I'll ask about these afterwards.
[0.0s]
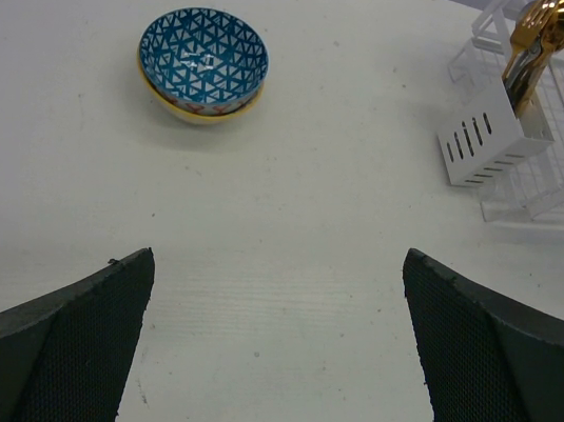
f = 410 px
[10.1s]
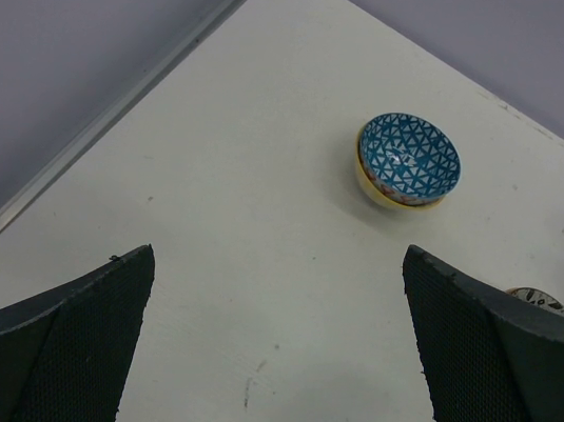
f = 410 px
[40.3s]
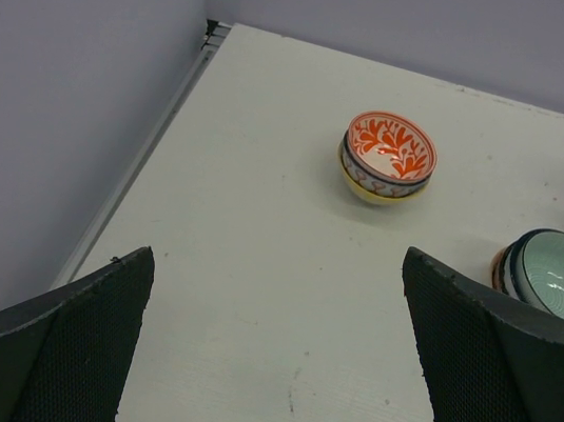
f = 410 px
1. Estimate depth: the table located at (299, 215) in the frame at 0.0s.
Seen from the camera, the table located at (299, 215) in the frame at 0.0s lies at a depth of 43.1 cm.
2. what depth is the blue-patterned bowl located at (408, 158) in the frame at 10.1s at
Looking through the camera, the blue-patterned bowl located at (408, 158) in the frame at 10.1s is about 49.8 cm away.
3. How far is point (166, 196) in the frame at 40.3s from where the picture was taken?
Measured from the camera, point (166, 196) in the frame at 40.3s is 52.3 cm away.
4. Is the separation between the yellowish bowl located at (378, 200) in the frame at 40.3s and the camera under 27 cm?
no
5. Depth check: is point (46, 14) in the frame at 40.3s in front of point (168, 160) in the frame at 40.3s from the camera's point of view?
yes
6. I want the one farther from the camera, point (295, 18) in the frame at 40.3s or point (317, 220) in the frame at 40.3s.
Of the two, point (295, 18) in the frame at 40.3s and point (317, 220) in the frame at 40.3s, the farther is point (295, 18) in the frame at 40.3s.
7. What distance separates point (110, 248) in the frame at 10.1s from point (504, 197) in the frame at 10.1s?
distance from point (110, 248) in the frame at 10.1s to point (504, 197) in the frame at 10.1s is roughly 50.2 cm
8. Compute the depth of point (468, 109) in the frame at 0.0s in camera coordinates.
The distance from the camera to point (468, 109) in the frame at 0.0s comes out to 47.8 cm.
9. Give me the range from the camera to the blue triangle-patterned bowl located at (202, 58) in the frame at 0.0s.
The blue triangle-patterned bowl located at (202, 58) in the frame at 0.0s is at a depth of 43.2 cm.
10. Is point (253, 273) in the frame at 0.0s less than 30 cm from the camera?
no
